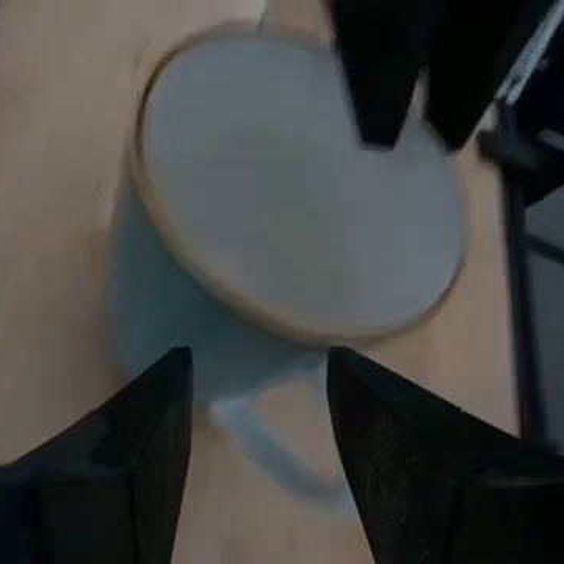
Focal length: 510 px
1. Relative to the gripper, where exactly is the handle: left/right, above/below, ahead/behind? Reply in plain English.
1 inch to the right, 4 inches down and 3 inches forward, relative to the hand.
